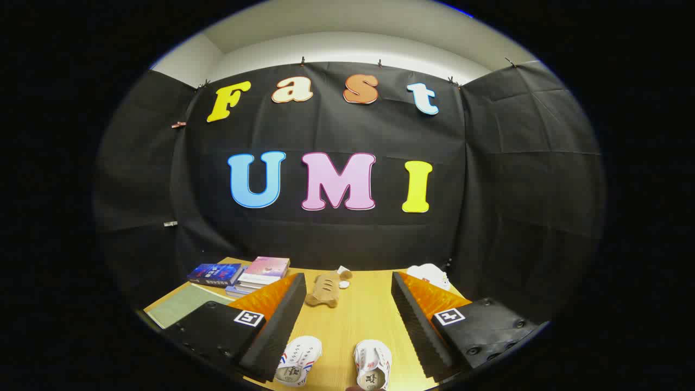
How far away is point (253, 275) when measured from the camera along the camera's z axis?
537mm

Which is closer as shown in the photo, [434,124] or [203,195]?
[203,195]

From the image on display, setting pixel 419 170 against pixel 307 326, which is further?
pixel 419 170

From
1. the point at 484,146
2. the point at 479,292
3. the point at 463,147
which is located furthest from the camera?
the point at 463,147

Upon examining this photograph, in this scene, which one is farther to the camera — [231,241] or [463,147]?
[463,147]

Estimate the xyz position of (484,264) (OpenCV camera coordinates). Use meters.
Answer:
(0.793, 0.425, 0.790)

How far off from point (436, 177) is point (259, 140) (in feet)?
3.379

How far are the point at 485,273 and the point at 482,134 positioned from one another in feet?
3.344

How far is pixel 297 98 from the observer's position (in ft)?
2.794

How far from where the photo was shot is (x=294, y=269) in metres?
0.807

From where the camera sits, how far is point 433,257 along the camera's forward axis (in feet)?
3.173

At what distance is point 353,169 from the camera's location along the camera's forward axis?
88.6 centimetres

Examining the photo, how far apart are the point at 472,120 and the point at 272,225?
1506 millimetres

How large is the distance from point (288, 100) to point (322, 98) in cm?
20.7

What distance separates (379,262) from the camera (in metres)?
0.906

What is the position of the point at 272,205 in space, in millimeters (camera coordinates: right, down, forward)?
(-405, 18, 844)

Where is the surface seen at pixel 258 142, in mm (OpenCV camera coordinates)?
(-509, -372, 822)

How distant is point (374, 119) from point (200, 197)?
1178mm

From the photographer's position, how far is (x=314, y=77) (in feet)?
2.829

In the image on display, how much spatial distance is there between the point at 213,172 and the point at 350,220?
85.8 centimetres

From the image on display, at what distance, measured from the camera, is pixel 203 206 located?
2.653 feet

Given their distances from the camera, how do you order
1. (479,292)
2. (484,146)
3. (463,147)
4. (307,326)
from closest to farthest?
(307,326), (479,292), (484,146), (463,147)

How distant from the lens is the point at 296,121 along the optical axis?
0.849 meters
